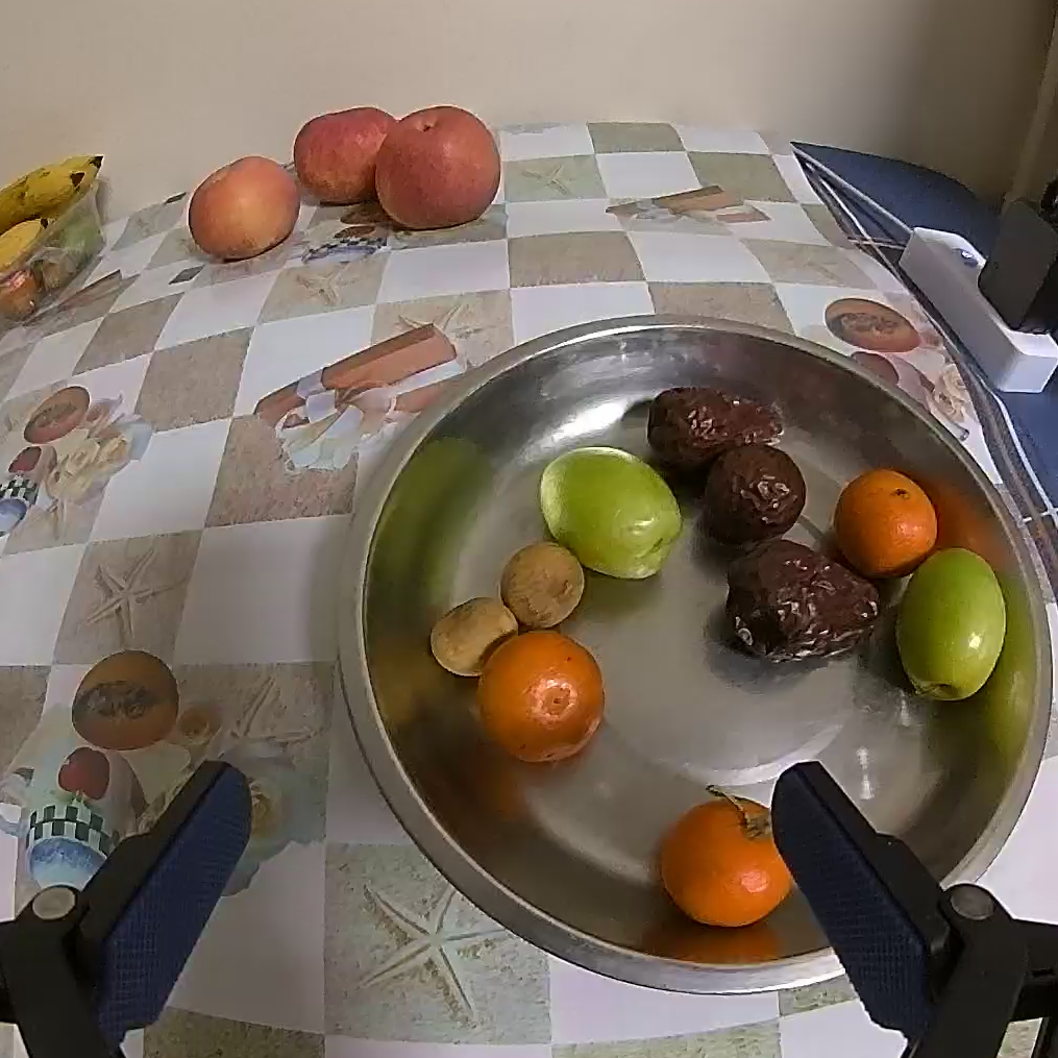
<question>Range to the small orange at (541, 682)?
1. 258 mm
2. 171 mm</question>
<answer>2</answer>
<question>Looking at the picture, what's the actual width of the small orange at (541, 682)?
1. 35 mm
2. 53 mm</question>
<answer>1</answer>
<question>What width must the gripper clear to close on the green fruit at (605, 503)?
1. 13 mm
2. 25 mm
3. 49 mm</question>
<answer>3</answer>
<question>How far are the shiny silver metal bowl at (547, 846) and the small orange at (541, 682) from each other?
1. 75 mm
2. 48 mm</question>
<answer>2</answer>
